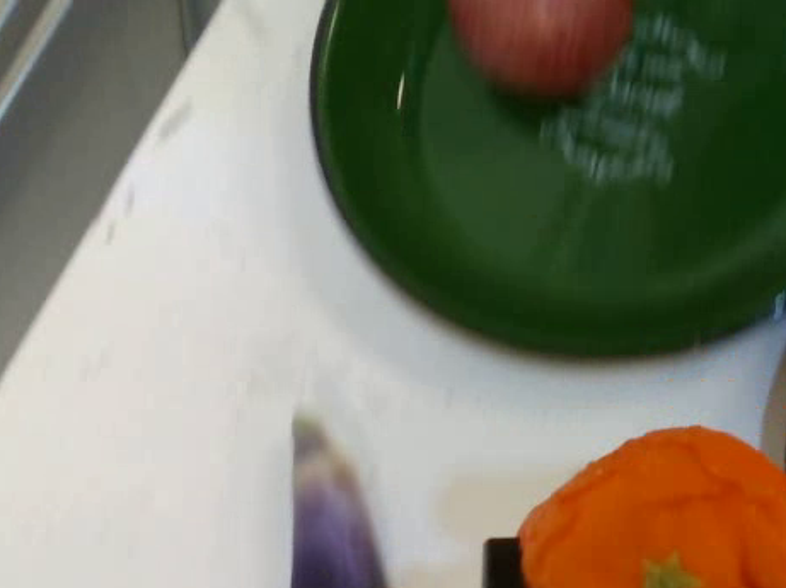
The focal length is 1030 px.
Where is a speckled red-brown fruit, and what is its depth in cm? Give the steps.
Location: (537, 46)
Edge pixels: (464, 48), (621, 48)
Span in the image = 621 - 464 = 157 px
Real span: about 5.4 cm
Depth = focal length * real span / span in the image = 1030 * 5.4 / 157 = 35.4 cm
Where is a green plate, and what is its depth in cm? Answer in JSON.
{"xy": [647, 213], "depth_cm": 37.3}
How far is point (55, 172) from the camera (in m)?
0.646
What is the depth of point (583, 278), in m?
0.372
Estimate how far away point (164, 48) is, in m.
0.699
